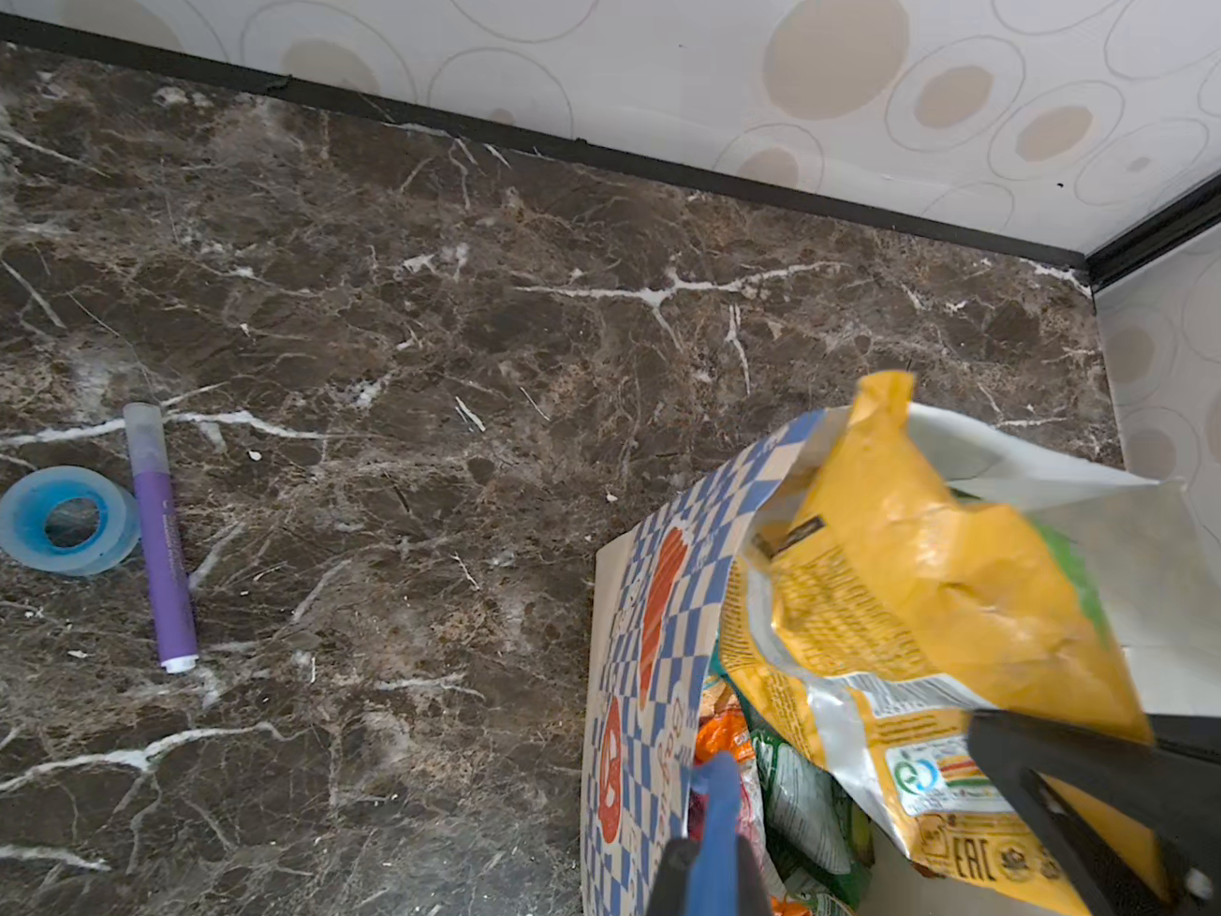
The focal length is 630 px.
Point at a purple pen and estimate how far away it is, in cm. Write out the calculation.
Position in the image: (159, 539)
Endpoints: (139, 403), (181, 672)
Span in pixels = sqrt((181 - 139)^2 + (672 - 403)^2) = 272 px
Real span ≈ 13.6 cm
Depth = focal length * real span / span in pixels = 630 * 13.6 / 272 = 31.5 cm
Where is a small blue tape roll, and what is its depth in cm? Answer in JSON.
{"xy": [67, 521], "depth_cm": 32.1}
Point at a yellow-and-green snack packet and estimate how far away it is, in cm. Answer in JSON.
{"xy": [910, 580], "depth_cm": 15.6}
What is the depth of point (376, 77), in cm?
43.5
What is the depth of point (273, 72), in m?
0.423
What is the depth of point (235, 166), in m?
0.383
